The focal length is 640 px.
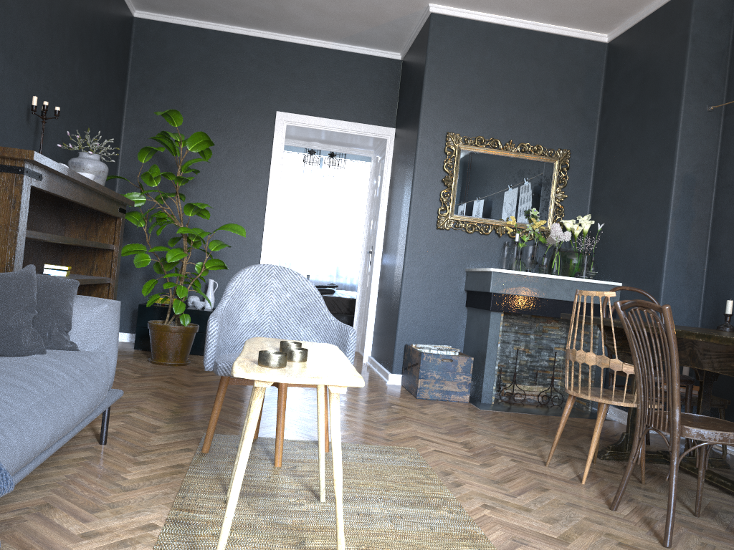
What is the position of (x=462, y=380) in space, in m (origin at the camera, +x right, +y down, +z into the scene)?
(0.68, 0.68, 4.49)

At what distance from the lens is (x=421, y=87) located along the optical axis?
5088 millimetres

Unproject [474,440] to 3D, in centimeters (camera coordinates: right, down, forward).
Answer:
(57, 83, 339)

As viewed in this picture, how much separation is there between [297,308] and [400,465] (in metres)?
0.84

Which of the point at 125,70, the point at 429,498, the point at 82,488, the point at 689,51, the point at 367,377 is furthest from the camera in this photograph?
the point at 125,70

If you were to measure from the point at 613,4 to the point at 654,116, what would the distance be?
93 cm

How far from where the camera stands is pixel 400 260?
517 cm

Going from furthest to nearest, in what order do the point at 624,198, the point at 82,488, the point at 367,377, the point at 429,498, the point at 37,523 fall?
the point at 367,377, the point at 624,198, the point at 429,498, the point at 82,488, the point at 37,523

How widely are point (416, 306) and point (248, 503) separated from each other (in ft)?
10.1

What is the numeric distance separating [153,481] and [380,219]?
4.20 metres

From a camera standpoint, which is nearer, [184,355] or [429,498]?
[429,498]

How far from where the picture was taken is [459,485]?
2569mm

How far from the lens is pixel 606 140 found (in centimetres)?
509

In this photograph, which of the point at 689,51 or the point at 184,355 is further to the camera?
the point at 184,355

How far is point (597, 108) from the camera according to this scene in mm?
5226

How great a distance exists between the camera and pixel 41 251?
13.2 ft

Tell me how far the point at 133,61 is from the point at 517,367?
4332 mm

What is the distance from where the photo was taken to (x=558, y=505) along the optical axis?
2448 millimetres

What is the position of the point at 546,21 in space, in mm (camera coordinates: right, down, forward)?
(1433, -2104, 5073)

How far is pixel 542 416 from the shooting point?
4303 mm

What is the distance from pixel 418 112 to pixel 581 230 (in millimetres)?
1579

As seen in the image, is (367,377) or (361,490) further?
(367,377)

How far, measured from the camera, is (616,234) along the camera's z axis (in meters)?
4.77
